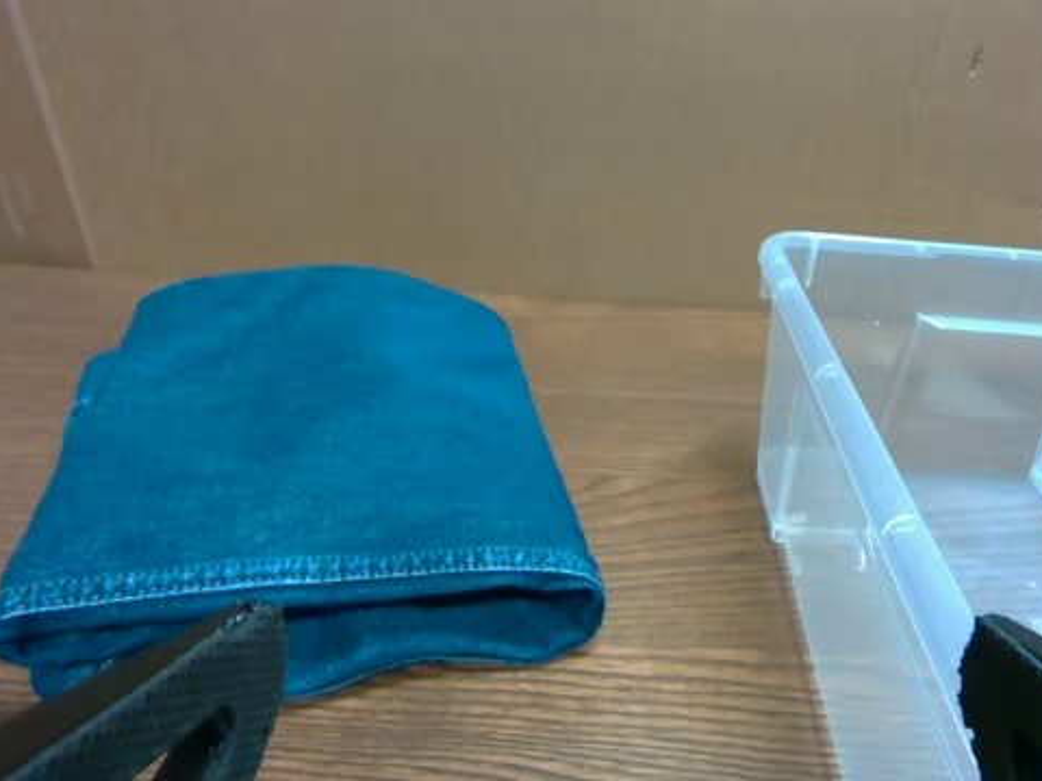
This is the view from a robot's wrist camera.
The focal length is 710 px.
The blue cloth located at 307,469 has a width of 21.1 cm.
